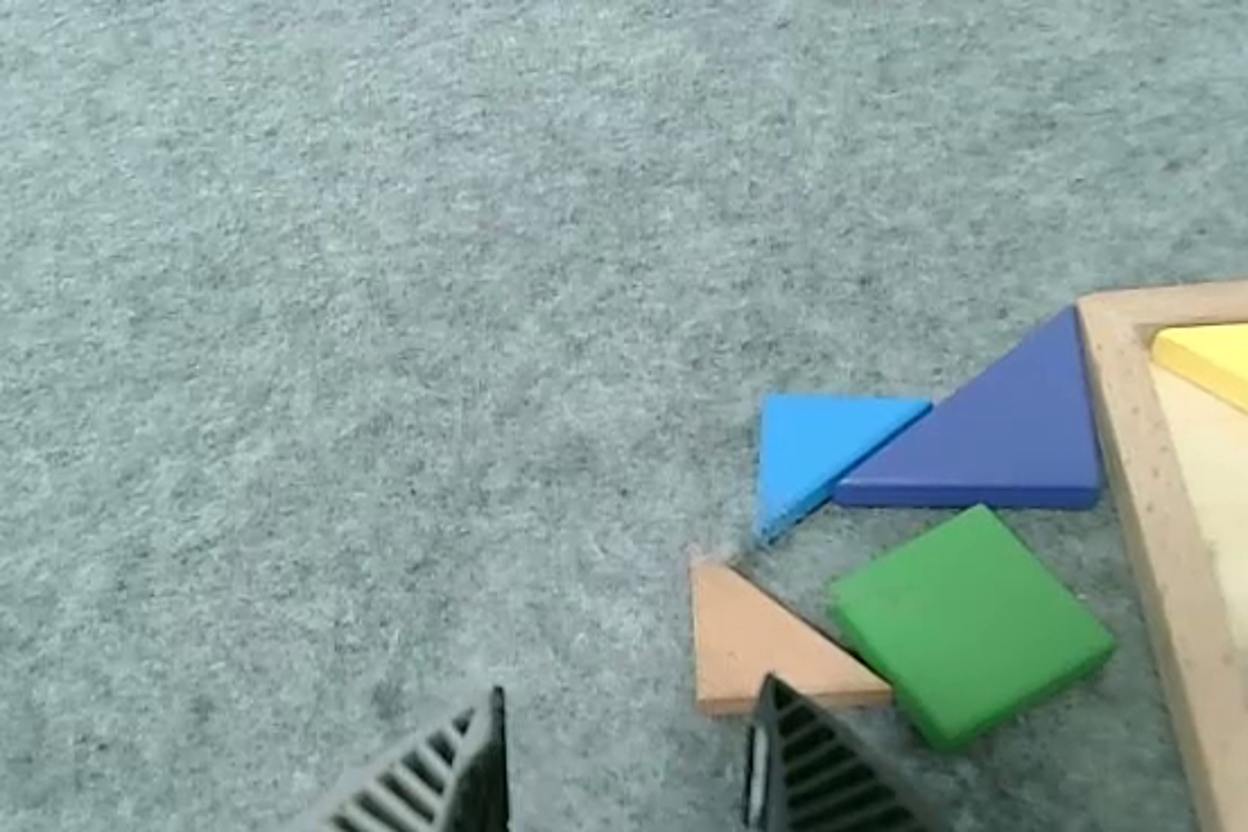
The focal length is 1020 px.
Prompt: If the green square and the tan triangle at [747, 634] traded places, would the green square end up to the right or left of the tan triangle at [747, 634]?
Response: Left

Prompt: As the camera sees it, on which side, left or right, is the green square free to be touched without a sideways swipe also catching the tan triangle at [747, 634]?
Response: Right

